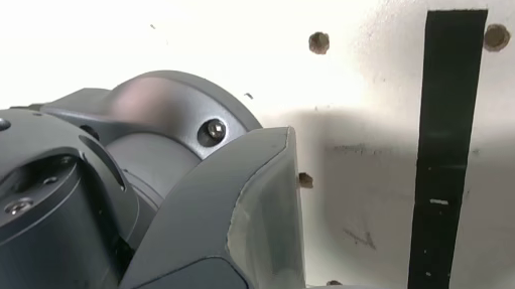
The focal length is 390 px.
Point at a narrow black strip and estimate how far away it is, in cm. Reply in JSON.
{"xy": [454, 33], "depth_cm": 14.1}
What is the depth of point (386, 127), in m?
0.167
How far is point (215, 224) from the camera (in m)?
0.081
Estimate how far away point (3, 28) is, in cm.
20.5
